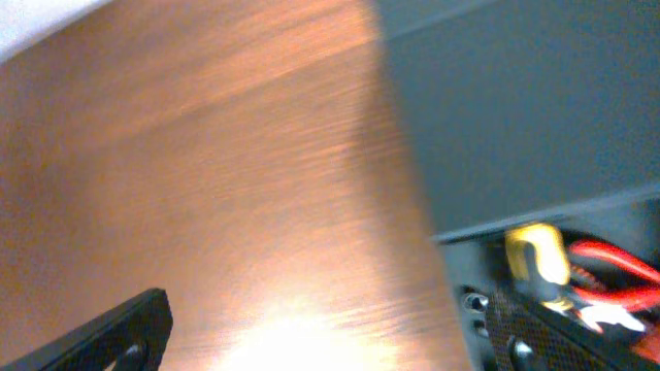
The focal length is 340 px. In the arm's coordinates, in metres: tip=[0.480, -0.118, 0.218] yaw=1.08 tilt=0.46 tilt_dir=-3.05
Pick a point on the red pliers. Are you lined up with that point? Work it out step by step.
Red pliers: at (637, 299)
Going straight down, the gripper lands at: (393, 205)
Gap right in the picture ~ 0.184 m
Gap up in the picture ~ -0.060 m
Picture right, in the arm's axes = (cos(yaw), sin(yaw)) = (cos(1.08), sin(1.08)) = (0.471, 0.882)
Picture up, in the arm's axes = (-sin(yaw), cos(yaw)) = (-0.882, 0.471)
Move = gap right * picture right + gap up * picture up = 0.184 * (0.471, 0.882) + (-0.060) * (-0.882, 0.471) = (0.140, 0.134) m
Goal = tip + move = (0.480, -0.118) + (0.140, 0.134) = (0.620, 0.016) m
Length of the move = sqrt(0.140**2 + 0.134**2) = 0.194 m
Lined up (within 0.02 m)? 0.194 >= 0.02, so no
